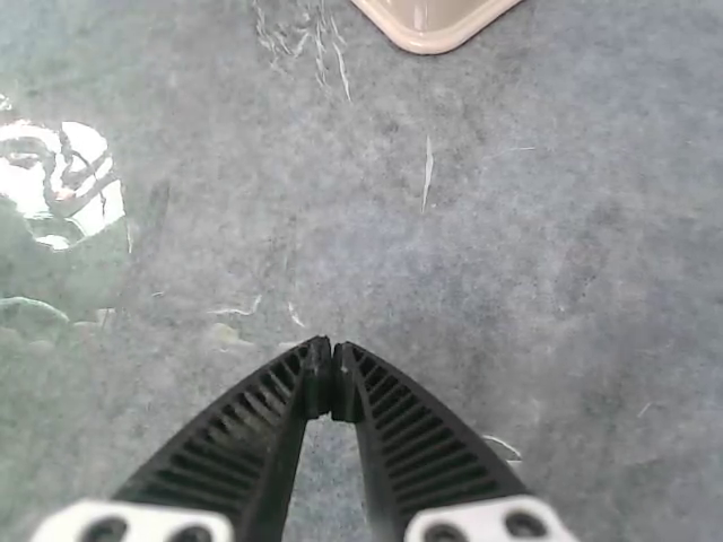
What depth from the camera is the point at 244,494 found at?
81 mm

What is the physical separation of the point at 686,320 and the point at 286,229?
125 mm

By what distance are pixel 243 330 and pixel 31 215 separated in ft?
0.312

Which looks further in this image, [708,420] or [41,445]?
[41,445]

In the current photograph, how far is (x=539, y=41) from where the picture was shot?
186mm

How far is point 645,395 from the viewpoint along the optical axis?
143 millimetres

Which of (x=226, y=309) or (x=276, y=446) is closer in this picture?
(x=276, y=446)

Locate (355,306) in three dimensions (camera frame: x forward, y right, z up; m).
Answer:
(0.162, 0.000, -0.013)

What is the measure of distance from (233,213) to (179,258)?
2.4cm

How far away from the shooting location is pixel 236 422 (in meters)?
0.098

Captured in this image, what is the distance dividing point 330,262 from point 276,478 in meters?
0.087

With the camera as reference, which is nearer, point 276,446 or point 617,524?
point 276,446

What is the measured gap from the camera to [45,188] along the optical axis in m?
0.192

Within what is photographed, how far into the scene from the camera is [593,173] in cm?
16.7

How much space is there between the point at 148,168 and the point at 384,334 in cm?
10.7

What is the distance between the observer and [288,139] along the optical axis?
0.609ft

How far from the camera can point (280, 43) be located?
0.200 metres

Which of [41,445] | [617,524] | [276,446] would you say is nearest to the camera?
[276,446]

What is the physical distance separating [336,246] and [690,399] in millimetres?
111

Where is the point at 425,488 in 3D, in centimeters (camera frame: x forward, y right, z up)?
(8.3, 1.1, -3.6)

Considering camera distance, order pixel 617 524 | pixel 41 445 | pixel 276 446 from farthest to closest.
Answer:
1. pixel 41 445
2. pixel 617 524
3. pixel 276 446

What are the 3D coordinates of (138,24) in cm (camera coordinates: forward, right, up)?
(21.3, -8.9, 9.9)

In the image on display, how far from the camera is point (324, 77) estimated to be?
193 millimetres
